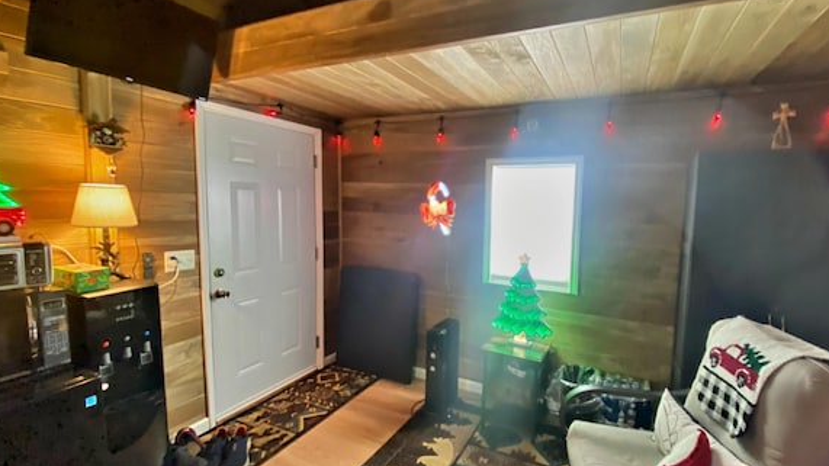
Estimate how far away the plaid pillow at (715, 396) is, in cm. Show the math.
Opposite edges: (691, 384), (750, 419)
Actual span: about 26.8 cm
Span in the image = sqrt((750 - 691)^2 + (419 - 384)^2) = 69 px
Focal length: about 390 px
Distance = focal length * actual span / span in the image = 390 * 26.8 / 69 = 151.5 cm
